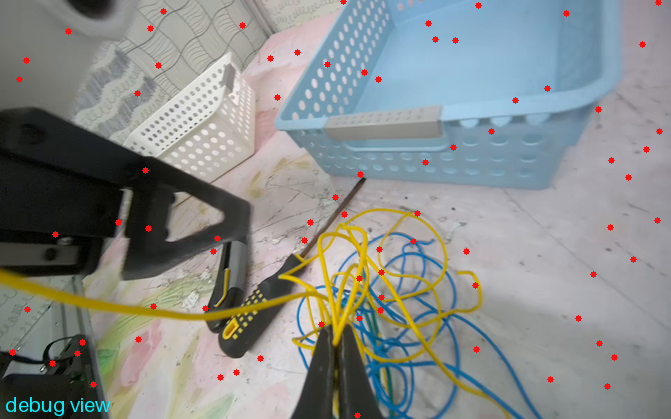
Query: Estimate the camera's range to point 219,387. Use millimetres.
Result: 204 mm
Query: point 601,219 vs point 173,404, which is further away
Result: point 173,404
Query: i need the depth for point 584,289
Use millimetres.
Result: 128 mm
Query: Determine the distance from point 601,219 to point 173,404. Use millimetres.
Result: 358 mm
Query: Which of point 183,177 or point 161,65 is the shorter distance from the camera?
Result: point 183,177
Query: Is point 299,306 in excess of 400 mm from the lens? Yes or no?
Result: no
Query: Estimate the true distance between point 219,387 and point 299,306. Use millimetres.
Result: 95 mm
